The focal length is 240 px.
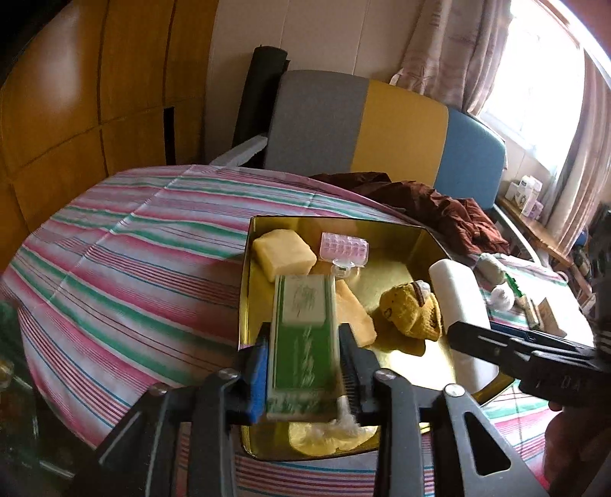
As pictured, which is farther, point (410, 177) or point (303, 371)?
point (410, 177)

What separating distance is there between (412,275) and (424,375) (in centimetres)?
16.4

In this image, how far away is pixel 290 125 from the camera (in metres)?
0.86

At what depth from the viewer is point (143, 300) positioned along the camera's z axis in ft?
0.76

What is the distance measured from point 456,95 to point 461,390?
4.210 feet

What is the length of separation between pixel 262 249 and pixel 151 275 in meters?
0.16

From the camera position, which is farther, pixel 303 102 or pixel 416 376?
pixel 303 102

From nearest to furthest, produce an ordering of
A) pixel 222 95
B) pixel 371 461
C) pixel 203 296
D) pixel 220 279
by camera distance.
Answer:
pixel 371 461 < pixel 203 296 < pixel 220 279 < pixel 222 95

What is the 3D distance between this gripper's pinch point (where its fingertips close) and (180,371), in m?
0.14

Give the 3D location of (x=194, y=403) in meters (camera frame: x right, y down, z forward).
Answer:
(-0.037, 0.047, 0.064)

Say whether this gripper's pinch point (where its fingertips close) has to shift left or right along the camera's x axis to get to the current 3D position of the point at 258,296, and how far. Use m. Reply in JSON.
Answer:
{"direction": "left", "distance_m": 0.052}

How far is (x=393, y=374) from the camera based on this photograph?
7.6cm

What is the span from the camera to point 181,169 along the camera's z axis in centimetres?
51.9

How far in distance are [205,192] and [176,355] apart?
13.91 inches

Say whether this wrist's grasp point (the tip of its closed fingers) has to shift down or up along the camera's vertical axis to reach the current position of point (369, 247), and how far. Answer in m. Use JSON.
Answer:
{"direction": "up", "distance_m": 0.065}

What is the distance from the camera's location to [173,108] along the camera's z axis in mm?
761

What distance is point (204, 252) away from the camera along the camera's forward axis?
1.011 ft

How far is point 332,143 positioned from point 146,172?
0.71 m

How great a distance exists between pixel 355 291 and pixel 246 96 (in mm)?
1077

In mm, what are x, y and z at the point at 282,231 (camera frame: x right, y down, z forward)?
(-29, -47, 302)

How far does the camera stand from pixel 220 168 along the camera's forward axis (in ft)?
1.77

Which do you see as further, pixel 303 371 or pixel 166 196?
pixel 166 196

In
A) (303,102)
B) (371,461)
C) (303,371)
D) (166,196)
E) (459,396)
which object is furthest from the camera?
(303,102)

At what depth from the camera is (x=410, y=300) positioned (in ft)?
0.74

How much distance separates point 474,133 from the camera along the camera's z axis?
2.366 feet

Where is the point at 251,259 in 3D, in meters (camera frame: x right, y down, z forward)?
(-0.069, -0.010, 0.299)

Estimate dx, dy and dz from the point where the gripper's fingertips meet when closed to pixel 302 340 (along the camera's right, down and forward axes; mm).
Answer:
(0, -3, -31)
